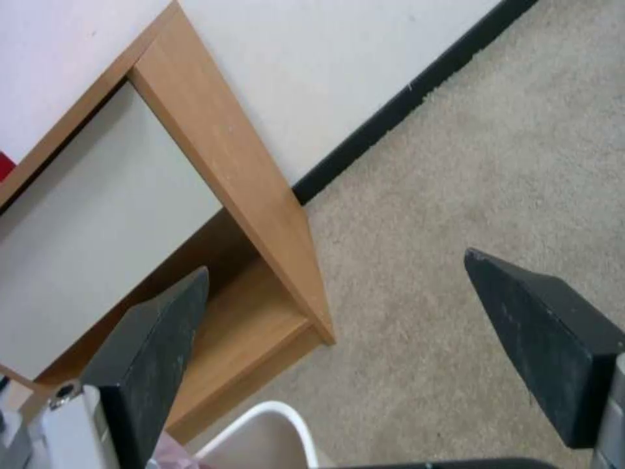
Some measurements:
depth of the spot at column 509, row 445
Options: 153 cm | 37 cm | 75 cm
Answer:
37 cm
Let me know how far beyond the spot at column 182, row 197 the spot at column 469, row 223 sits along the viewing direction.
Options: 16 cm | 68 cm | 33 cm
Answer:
16 cm
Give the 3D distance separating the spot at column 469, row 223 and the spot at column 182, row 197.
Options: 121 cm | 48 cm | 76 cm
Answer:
48 cm
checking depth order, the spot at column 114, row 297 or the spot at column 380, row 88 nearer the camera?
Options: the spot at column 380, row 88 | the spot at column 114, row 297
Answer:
the spot at column 114, row 297
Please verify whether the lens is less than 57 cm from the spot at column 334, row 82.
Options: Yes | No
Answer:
No
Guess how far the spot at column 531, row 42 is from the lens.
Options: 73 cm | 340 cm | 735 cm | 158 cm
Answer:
73 cm
